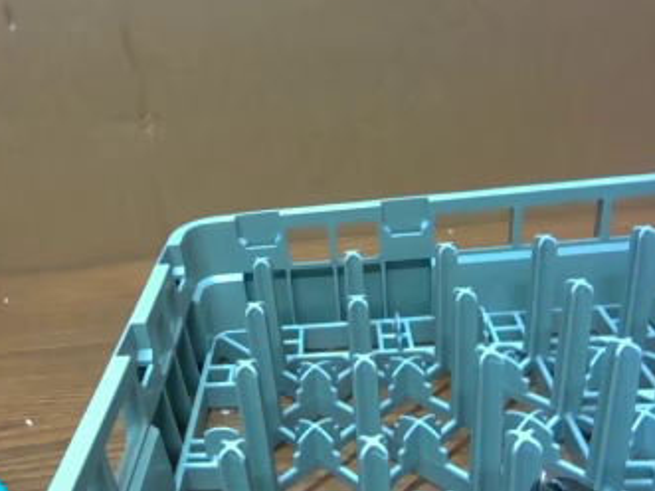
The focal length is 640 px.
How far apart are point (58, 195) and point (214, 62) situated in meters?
0.200

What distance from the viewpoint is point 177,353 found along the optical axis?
0.375m

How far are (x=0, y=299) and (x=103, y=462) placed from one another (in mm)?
403

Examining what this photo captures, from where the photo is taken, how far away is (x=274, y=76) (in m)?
0.562

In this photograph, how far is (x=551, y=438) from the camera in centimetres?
32.4

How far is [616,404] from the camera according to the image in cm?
28.5

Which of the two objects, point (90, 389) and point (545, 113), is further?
point (545, 113)

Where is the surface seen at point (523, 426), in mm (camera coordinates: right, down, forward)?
(92, 87, 323)

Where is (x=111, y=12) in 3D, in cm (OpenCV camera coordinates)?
(-18.4, -19.9, 53.3)

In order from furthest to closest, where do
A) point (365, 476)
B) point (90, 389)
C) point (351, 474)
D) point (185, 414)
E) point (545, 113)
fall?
point (545, 113)
point (90, 389)
point (185, 414)
point (351, 474)
point (365, 476)

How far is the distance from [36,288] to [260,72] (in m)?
0.296

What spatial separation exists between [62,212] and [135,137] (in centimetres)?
11.1

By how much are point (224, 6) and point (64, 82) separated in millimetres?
159

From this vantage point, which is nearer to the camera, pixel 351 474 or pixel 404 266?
pixel 351 474

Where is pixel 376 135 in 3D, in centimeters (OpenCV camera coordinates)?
(4.1, -9.7, 58.8)

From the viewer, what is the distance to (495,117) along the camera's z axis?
587 millimetres

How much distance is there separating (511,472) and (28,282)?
0.518 metres

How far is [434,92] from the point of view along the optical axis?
575 millimetres

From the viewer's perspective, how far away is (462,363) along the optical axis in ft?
1.126

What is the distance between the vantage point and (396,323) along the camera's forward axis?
1.446ft

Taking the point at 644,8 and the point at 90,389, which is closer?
the point at 90,389

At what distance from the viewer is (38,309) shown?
54.7 cm

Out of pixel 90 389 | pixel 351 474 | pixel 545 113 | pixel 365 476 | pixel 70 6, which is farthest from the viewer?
pixel 545 113
